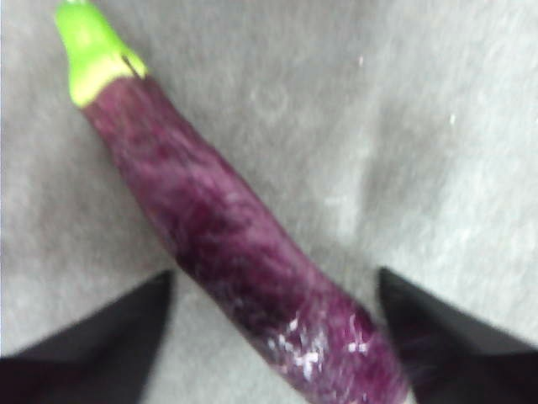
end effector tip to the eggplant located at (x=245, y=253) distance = 23 millimetres
